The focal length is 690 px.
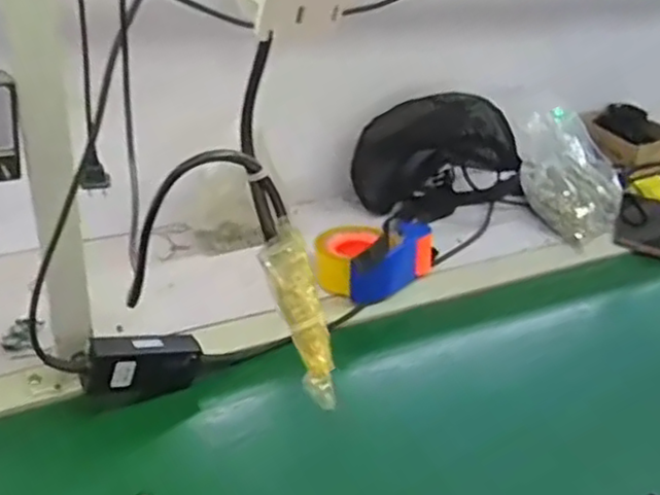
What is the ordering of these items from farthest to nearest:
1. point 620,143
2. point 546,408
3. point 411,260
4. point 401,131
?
point 546,408 → point 620,143 → point 401,131 → point 411,260

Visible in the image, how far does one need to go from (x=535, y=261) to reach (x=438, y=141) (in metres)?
0.23

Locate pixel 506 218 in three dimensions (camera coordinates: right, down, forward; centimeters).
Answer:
(26.8, -4.4, 107.6)

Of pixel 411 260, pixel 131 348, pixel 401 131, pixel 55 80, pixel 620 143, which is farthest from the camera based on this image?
pixel 620 143

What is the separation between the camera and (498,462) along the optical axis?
4.574ft

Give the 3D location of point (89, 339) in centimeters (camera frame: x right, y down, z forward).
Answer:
(-23.3, 8.9, 65.8)

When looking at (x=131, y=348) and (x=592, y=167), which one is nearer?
(x=131, y=348)

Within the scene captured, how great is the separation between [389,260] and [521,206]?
0.34 meters

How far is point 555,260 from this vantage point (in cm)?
105.5

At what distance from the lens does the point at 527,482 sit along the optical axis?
1.42 metres

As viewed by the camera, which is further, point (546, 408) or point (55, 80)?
point (546, 408)

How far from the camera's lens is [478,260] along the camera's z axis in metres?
1.03

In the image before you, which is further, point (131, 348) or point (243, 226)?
point (243, 226)

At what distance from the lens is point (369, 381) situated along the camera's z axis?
50.63 inches

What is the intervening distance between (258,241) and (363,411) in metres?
0.49

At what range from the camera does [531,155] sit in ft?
3.69

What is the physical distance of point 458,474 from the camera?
4.498 ft

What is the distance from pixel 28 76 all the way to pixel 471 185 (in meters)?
0.74

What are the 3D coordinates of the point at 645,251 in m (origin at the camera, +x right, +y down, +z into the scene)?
(0.462, 0.006, 1.049)

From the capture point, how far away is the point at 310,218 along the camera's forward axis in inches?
41.37

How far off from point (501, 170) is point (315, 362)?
2.843ft

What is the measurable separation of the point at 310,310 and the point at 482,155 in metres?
0.85

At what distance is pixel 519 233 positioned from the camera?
1064 millimetres
